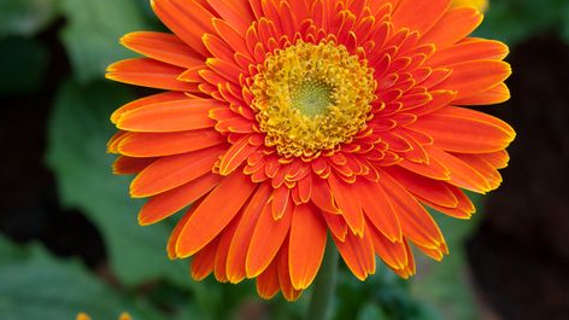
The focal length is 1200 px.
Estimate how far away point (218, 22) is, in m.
0.281
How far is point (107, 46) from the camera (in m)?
0.480
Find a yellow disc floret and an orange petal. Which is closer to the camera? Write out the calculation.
Yellow disc floret: pixel (312, 98), depth ≈ 32.5 cm
Orange petal: pixel (166, 143), depth ≈ 27.8 cm
Comparison: 27.8 < 32.5
Closer: orange petal
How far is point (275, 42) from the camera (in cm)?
29.8
